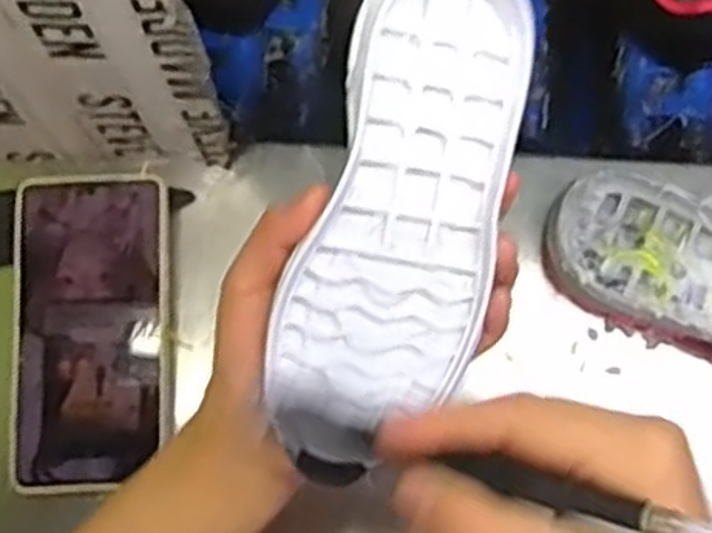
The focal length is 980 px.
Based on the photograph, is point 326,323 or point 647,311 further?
point 647,311

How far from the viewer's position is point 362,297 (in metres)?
0.39

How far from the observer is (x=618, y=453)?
286mm

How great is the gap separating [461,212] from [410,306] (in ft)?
0.14

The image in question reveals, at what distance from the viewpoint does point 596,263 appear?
511 mm

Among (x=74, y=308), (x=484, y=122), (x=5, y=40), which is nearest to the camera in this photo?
(x=484, y=122)

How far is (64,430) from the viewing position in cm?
52.9

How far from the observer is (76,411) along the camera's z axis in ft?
1.74

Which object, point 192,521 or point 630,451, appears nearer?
point 630,451

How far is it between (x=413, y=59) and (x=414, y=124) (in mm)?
24

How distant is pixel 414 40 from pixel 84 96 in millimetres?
204

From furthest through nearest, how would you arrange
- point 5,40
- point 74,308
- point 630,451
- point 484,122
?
point 74,308 > point 5,40 > point 484,122 > point 630,451

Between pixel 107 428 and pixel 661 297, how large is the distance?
0.30 m

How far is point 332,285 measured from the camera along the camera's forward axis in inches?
15.35

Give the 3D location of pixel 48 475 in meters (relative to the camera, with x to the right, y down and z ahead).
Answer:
(-0.158, 0.108, 0.523)

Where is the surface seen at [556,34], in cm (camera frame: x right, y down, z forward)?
(15.2, -17.5, 73.7)

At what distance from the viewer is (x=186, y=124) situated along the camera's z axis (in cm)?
52.3

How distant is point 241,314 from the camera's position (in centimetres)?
39.9

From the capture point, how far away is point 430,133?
0.38 meters

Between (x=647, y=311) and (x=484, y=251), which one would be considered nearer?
(x=484, y=251)

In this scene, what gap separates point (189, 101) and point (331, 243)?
16.0 cm

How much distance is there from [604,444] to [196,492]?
0.18 metres

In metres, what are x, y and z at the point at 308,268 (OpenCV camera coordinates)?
(-0.018, 0.001, 0.387)
